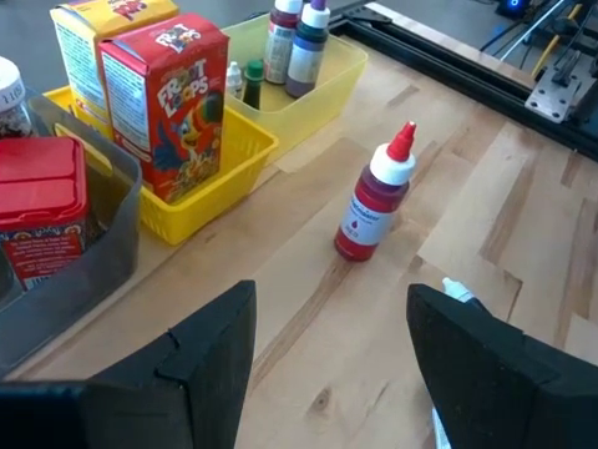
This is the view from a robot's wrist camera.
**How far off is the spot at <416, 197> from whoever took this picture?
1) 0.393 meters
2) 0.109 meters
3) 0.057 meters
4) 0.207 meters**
1)

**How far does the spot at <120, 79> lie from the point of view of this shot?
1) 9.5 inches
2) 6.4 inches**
1)

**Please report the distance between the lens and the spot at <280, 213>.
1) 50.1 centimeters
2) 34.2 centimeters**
2)

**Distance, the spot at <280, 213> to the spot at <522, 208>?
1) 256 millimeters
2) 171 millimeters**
1)

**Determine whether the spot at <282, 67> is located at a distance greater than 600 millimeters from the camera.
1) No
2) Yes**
1)

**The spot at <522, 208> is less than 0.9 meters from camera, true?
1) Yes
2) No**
1)

